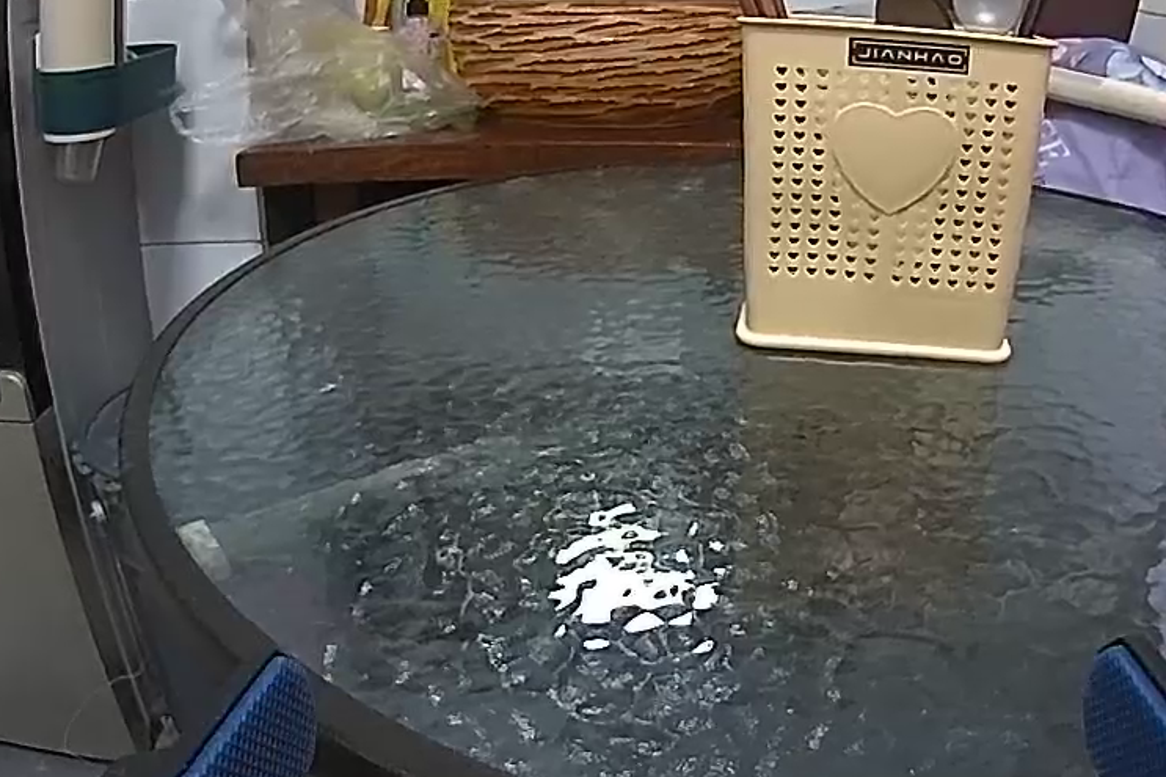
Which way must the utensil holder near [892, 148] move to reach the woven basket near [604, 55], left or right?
Left.
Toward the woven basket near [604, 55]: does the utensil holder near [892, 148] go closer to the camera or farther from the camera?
Farther.
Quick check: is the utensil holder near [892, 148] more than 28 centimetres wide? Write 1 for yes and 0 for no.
0
